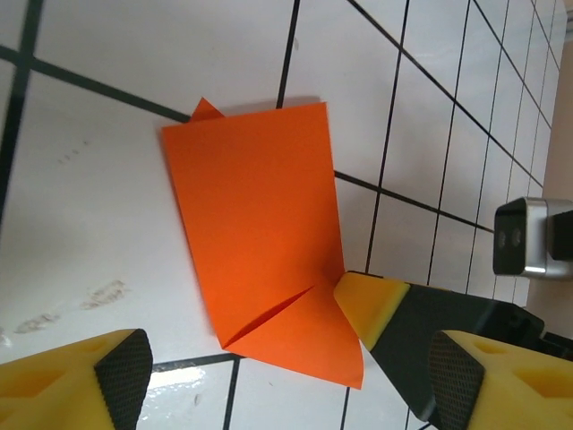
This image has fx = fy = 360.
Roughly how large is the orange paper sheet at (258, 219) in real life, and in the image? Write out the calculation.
True size ~ 12.8 cm
Edge pixels: (243, 115), (279, 365)
Size in the image = sqrt((279 - 243)**2 + (365 - 115)**2) = 253 px
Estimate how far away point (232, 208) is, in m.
0.159
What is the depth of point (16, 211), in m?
0.106
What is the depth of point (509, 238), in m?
0.192
